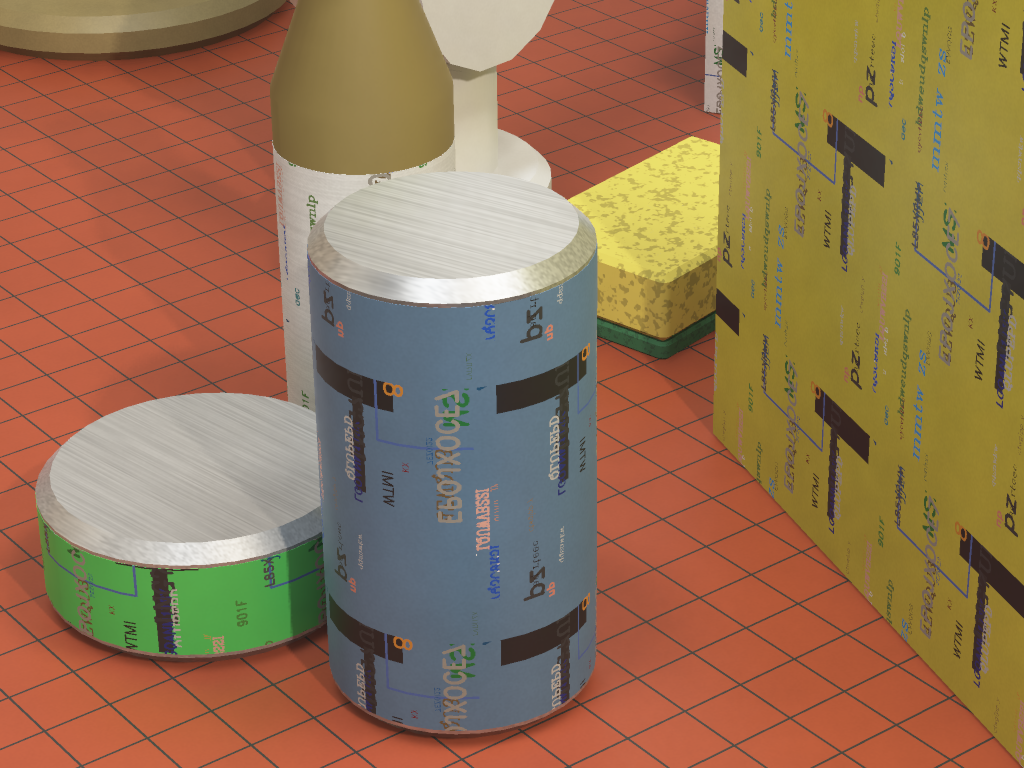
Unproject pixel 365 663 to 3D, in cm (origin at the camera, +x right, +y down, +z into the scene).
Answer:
(-3.5, 6.6, 64.1)

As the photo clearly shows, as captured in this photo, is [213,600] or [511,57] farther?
[511,57]

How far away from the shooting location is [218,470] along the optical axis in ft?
2.263

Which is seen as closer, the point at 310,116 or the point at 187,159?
the point at 310,116

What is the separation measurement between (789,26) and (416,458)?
0.157 m

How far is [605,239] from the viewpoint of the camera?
0.824 meters

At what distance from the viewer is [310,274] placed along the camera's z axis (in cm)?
61.0

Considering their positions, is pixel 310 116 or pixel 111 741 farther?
pixel 310 116

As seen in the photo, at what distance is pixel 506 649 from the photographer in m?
0.631

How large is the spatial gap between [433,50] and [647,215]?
14.6 centimetres

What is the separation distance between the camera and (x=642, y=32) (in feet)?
3.468

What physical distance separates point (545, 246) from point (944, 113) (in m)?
0.095

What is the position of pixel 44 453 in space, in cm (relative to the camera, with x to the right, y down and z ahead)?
(-13.3, 2.0, 77.0)

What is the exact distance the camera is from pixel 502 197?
0.625 m

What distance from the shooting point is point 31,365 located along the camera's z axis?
32.18 inches

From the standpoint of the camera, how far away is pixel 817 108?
67.0 centimetres

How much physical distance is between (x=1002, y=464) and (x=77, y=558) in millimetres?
227
